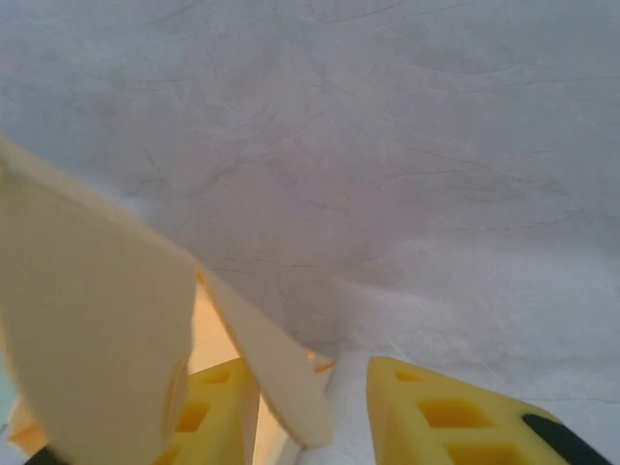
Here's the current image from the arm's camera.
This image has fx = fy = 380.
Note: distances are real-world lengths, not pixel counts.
Question: I want to know how far point (x=28, y=84) is from point (x=394, y=318). Reply in plain English.
Answer: It comes to 13.9 inches.

Question: camera to point (x=333, y=388) distance pls
Reply in plain English.
Answer: Around 7.6 inches.

Question: Give me the depth of point (x=28, y=84). Reply in plain English.
Answer: About 12.6 inches from the camera.

Question: Okay, how far behind point (x=394, y=318) does point (x=305, y=58) sit? Reply in plain English.
Answer: Something like 1.5 inches.

Question: How much distance lies between point (x=305, y=58) and point (x=425, y=371), point to point? Reply in plain English.
Answer: ~7.9 inches

Question: Checking: how far is point (x=159, y=163) from my camera right now? Reply in plain English.
Answer: Roughly 10.1 inches.

Question: How far would I have to move to get from point (x=280, y=234) to point (x=159, y=163) in a straight line? Reply in plain English.
Answer: Roughly 4.1 inches.

Question: Point (x=425, y=371) — depth? Reply in plain English.
Answer: Roughly 3.2 inches.

